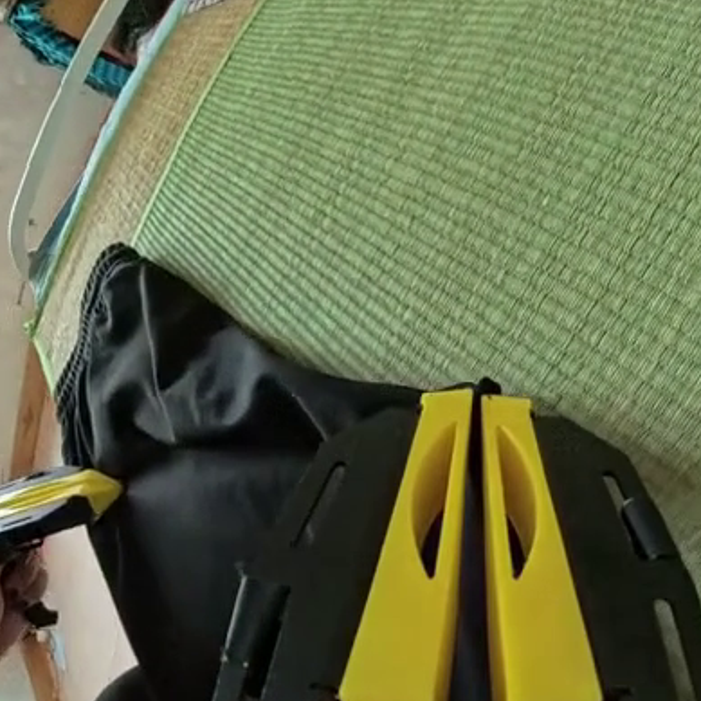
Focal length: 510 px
The point at (x=364, y=103) vs the point at (x=96, y=161), which is nearer the lens? Use a full sentence. When the point at (x=364, y=103) and the point at (x=96, y=161) are compared by distance to the camera, the closer is the point at (x=364, y=103).
Do you think the point at (x=301, y=139) or the point at (x=341, y=314) is closer to the camera? Use a full sentence. Depth-wise, of the point at (x=301, y=139) and the point at (x=341, y=314), the nearer is the point at (x=341, y=314).
Depth to the point at (x=161, y=283), please. No need to be exact. Use a full sentence. The z-distance from the camera to the point at (x=161, y=283) is 0.47 meters.
So how far away from us is the point at (x=168, y=409) in this picture? No need to be exact. Use a full sentence. In this image, the depth of the point at (x=168, y=409) is roughly 0.40 meters.
